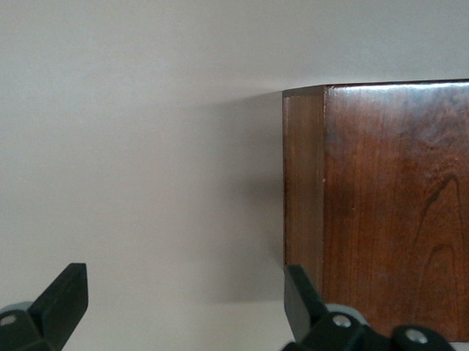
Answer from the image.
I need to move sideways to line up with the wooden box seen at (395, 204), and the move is 24.0 cm to the right.
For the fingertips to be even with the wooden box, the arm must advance 24.3 cm.
